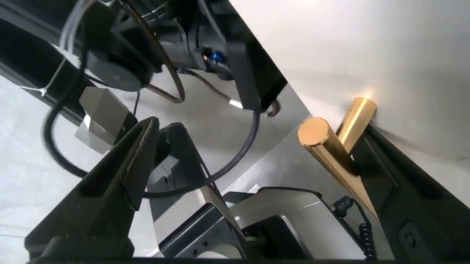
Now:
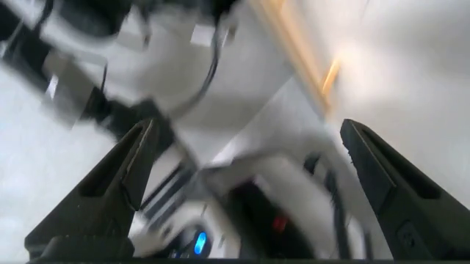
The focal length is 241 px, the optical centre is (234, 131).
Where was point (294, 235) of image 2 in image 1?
out of view
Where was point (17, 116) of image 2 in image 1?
[65, 127]
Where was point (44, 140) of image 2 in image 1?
[87, 149]
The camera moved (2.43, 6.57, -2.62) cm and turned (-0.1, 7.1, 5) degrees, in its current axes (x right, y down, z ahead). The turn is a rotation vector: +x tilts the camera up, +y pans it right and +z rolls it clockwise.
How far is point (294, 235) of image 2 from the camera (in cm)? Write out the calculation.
In image 1: out of view, so can't triangulate
Depth by eye: about 52.2 cm
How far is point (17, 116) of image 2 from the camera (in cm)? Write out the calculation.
In image 1: (65, 127)
Lens distortion: small
Corrected for the turn = (65, 127) rotated by (0.1, -7.1, -5) degrees = (16, 144)
Disparity in y = 144 - 116 = 28 px
Pixels from centre = 144 - 131 = 13 px
Depth = (focal length * move down - pixels from centre * move ahead) / disparity = (241 * 6.57 - 13 * (-2.62)) / 28 = (1583.37 - (-34.06)) / 28 = 1617.43 / 28 = 57.8 cm
